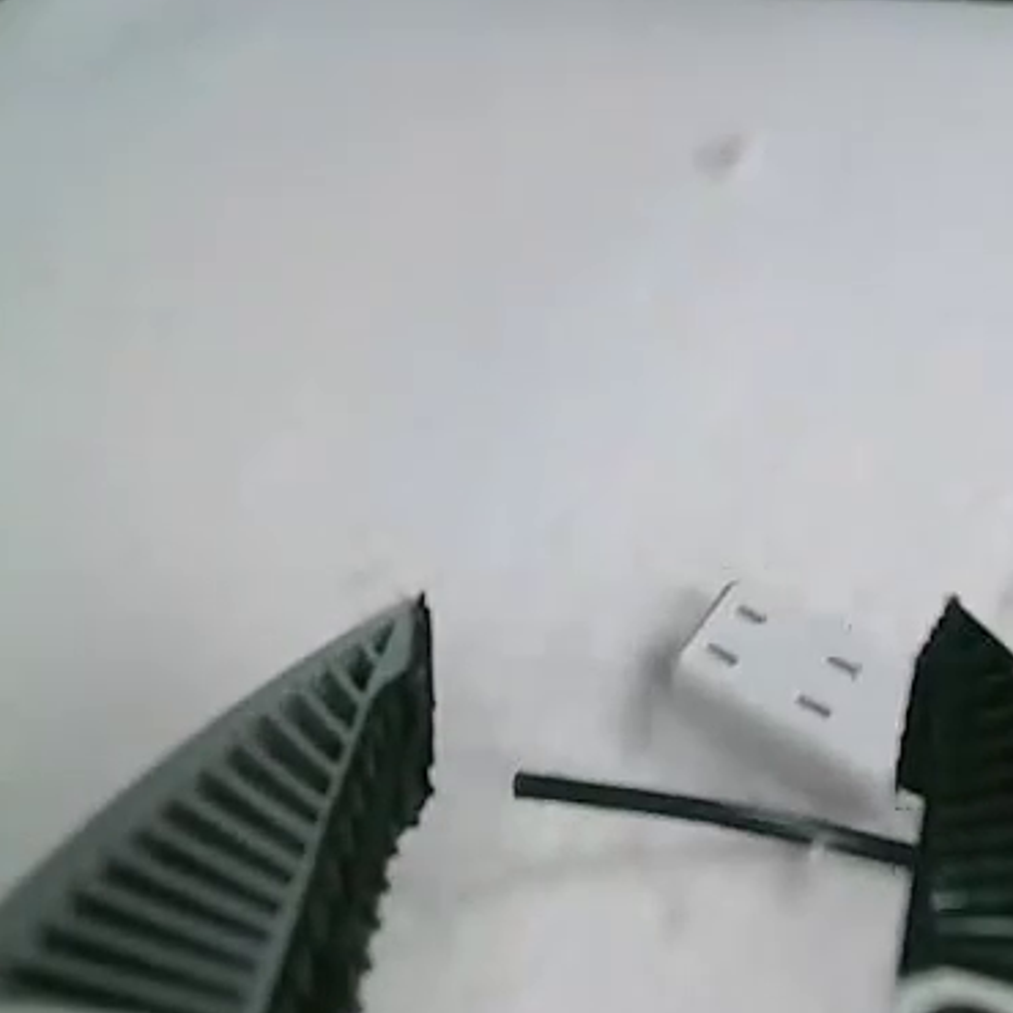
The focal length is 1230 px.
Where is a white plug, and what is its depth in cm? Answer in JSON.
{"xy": [795, 688], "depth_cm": 24.7}
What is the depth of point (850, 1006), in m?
0.22
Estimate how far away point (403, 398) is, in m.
0.34
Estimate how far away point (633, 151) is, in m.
0.40
